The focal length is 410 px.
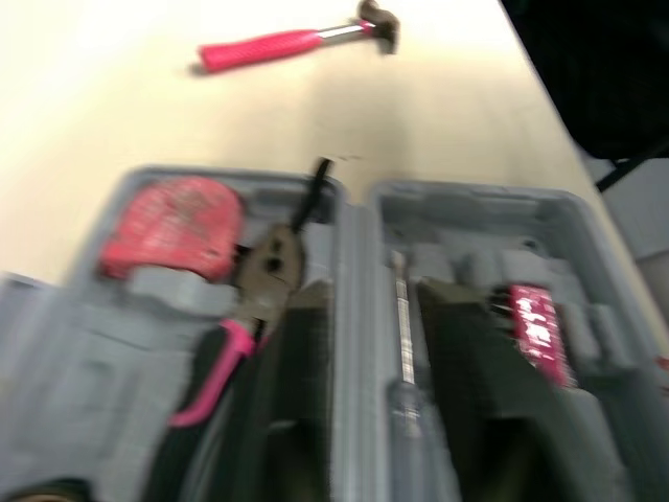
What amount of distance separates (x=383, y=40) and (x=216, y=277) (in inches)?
10.87

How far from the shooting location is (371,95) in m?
0.301

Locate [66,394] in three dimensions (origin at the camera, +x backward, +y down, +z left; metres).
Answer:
(-0.145, 0.051, 0.097)

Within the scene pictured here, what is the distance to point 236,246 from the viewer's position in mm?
192

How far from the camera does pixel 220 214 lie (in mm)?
198

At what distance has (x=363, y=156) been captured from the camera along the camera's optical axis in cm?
25.7

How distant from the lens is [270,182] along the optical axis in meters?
0.216

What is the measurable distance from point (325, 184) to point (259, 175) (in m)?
0.035

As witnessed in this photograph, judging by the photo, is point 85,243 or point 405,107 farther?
point 405,107

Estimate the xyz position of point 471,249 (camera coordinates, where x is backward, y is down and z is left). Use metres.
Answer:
(-0.204, -0.002, -0.067)

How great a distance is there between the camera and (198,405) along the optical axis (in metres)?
0.141

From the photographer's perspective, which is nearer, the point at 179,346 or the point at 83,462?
the point at 83,462

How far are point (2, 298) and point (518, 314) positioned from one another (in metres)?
0.215

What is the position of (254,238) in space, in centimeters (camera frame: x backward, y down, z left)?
(-19.9, -0.7, 4.0)

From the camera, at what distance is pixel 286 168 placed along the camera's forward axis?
242 mm

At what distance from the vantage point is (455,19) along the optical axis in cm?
38.5

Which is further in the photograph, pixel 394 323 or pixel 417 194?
pixel 417 194

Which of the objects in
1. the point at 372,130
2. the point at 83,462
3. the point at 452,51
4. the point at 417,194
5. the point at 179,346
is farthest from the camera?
the point at 452,51

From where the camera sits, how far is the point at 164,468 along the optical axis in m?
0.129

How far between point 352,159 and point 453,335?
7.62 inches

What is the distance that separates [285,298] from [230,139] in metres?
0.132

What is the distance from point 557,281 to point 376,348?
0.097 metres

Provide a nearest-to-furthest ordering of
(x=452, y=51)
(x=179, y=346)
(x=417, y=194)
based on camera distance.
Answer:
(x=179, y=346) → (x=417, y=194) → (x=452, y=51)
